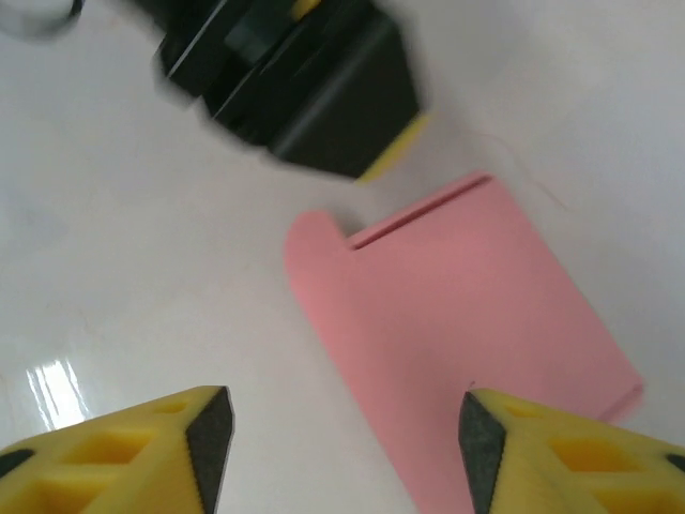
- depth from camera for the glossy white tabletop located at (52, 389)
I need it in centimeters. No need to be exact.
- The camera is separated from the glossy white tabletop located at (52, 389) by 23 cm.
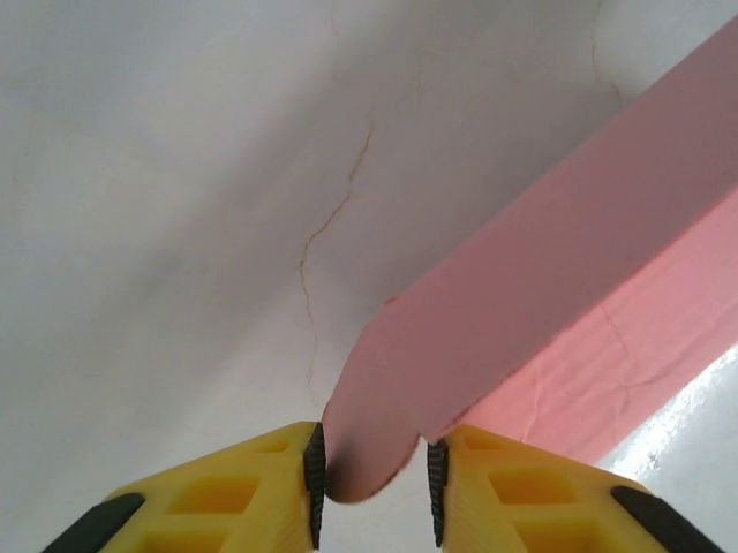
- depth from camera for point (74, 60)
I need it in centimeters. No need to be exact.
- The camera is separated from point (74, 60) by 21 cm.
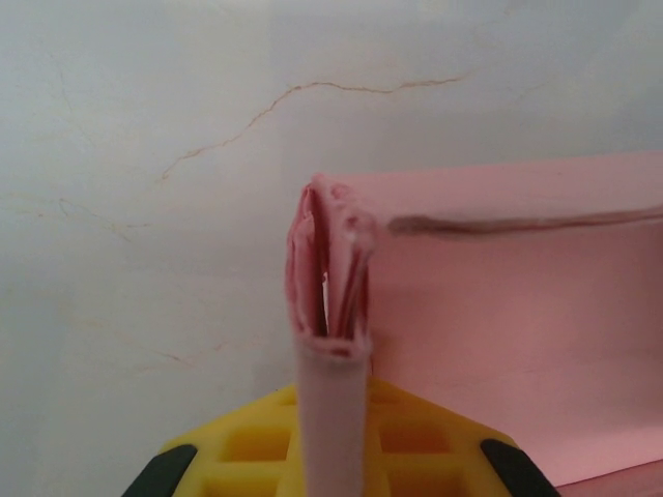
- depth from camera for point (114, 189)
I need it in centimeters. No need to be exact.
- The camera is separated from point (114, 189) by 14 cm.
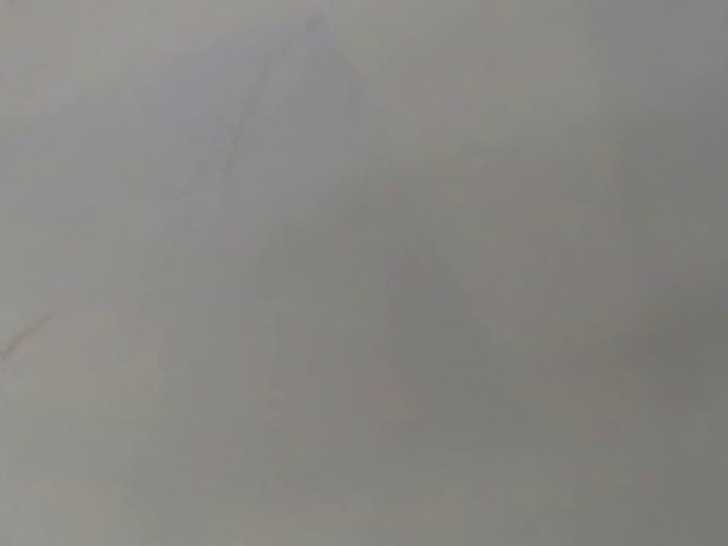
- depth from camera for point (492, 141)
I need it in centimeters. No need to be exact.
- The camera is separated from point (492, 141) by 32 cm.
